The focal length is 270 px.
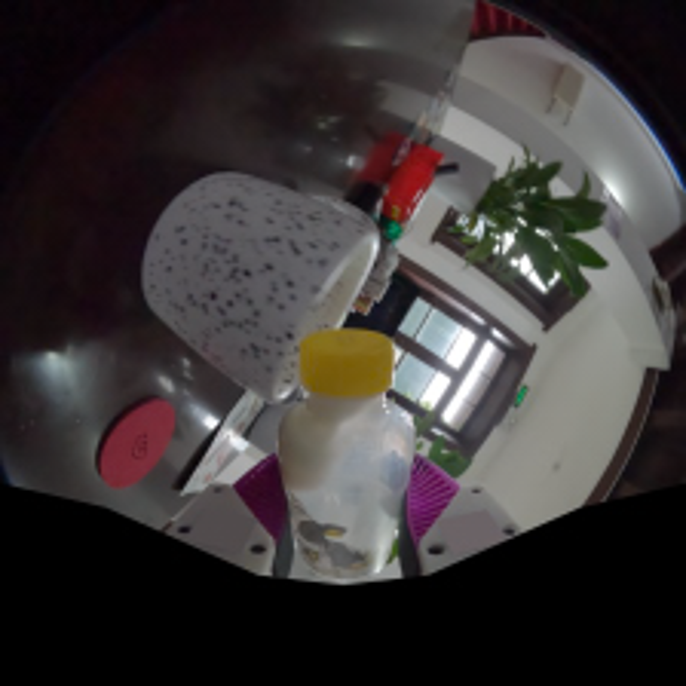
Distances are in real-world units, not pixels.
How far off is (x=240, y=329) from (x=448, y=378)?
12.499 ft

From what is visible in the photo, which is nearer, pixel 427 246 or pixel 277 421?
pixel 277 421

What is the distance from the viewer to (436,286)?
316.0 centimetres

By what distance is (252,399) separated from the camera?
0.39 meters

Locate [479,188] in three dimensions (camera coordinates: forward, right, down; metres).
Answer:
(0.437, 0.282, -0.321)

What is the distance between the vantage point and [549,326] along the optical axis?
9.369 ft

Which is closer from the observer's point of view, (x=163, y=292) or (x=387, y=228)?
(x=163, y=292)

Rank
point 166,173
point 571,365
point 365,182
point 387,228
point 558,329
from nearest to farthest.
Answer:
point 166,173
point 365,182
point 387,228
point 571,365
point 558,329

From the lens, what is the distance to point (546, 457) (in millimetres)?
2178

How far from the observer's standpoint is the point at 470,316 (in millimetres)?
3351

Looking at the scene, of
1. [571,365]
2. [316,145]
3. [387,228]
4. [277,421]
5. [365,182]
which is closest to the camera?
[316,145]

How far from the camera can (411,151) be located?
354 mm

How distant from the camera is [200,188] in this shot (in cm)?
8.6

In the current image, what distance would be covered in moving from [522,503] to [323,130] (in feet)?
11.39

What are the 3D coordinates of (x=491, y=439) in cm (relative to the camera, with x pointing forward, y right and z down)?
(311.0, 203.4, 134.1)

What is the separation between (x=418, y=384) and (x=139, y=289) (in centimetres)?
375.7

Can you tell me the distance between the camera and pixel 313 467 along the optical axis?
9.9cm

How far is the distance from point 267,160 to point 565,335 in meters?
4.19

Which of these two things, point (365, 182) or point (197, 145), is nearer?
point (197, 145)

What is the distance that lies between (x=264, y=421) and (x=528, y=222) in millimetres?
692

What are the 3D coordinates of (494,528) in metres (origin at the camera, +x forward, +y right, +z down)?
(0.068, 0.056, 0.069)

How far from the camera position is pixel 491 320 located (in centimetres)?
310.4

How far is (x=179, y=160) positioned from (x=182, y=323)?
6.7 centimetres
